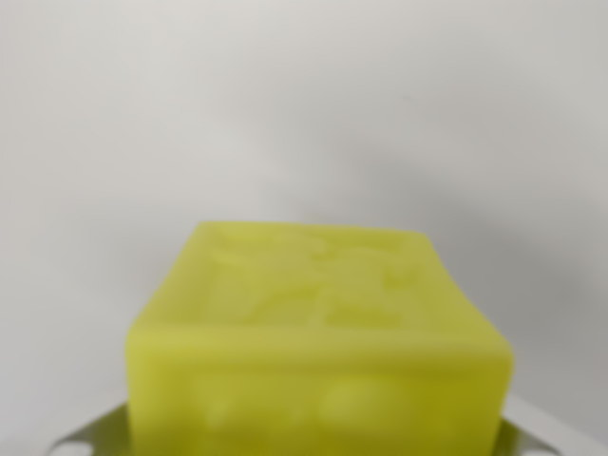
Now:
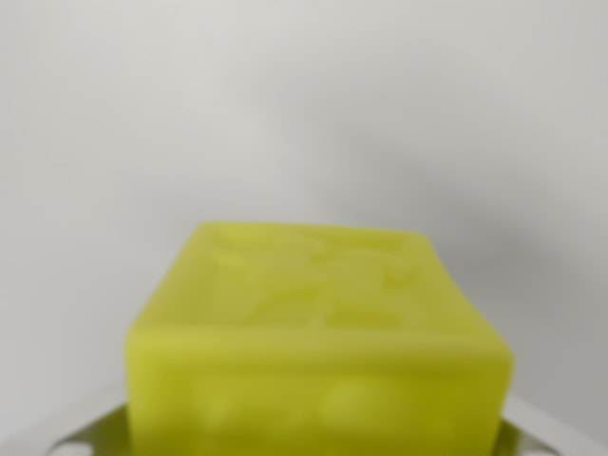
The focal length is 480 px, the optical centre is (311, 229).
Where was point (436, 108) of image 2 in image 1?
[485, 116]
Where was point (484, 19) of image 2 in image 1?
out of view
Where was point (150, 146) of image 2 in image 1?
[92, 168]
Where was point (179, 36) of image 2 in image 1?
[127, 16]
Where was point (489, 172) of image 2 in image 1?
[555, 201]
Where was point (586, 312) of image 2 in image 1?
out of view
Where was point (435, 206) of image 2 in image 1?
[480, 247]
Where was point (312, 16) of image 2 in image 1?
out of view
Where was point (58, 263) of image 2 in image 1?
out of view
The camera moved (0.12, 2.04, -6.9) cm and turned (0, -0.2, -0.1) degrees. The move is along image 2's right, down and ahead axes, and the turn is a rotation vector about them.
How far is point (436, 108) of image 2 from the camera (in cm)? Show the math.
Match in image 1: (485, 116)
Lens distortion: small
Without the rotation = (485, 116) rotated by (0, 0.2, 0.1) degrees = (487, 116)
Shift in x = 487 - 436 = 51 px
Pixels from centre = 487 - 311 = 176 px
Depth = (focal length * move right - pixels from centre * move ahead) / shift = (480 * 0.12 - 176 * (-6.9)) / 51 = (57.6 - (-1214.4)) / 51 = 1272 / 51 = 24.9 cm
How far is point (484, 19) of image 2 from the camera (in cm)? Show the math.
Match in image 1: out of view, so can't triangulate
Depth ~ 24.1 cm
